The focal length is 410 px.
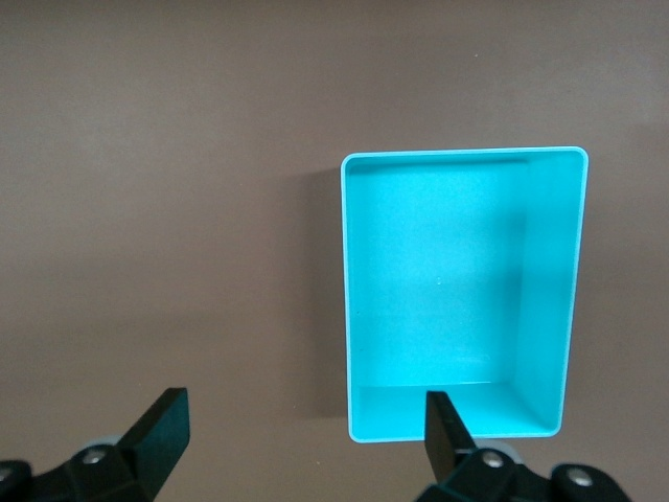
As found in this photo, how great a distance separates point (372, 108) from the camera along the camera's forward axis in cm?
47.7

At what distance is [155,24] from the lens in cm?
46.0

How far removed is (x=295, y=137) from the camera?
1.588 ft

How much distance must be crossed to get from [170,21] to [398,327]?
1.505 ft

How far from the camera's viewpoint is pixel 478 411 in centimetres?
48.7

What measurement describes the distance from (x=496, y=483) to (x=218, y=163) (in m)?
0.464

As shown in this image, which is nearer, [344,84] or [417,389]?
[344,84]

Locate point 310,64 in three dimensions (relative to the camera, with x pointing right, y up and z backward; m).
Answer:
(-0.030, 0.219, -0.468)

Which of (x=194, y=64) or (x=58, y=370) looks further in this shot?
(x=58, y=370)

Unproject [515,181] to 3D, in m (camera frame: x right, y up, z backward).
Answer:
(0.219, 0.087, -0.493)

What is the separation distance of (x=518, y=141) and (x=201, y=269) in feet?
1.388

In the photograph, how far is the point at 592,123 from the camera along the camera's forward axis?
1.575 ft

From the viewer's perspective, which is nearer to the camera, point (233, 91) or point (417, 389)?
point (233, 91)

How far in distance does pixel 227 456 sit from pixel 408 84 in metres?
0.550

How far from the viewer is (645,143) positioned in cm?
48.4

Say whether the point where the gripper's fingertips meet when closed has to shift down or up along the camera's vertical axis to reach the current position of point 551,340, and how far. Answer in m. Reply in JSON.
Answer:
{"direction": "down", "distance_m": 0.037}

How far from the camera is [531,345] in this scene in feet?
1.605

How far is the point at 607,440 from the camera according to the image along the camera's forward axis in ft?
1.849

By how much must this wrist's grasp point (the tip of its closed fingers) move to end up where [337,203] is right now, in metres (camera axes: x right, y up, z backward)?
(0.011, 0.120, -0.336)

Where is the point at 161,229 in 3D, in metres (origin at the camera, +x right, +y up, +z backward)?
(-0.220, 0.029, -0.505)

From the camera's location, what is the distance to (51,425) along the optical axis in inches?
22.06

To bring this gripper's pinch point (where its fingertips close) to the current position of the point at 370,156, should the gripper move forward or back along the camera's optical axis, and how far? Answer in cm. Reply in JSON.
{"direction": "forward", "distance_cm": 21.4}

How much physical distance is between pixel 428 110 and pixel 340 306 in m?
0.265

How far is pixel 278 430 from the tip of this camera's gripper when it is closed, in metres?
0.445

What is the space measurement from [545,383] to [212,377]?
415 mm
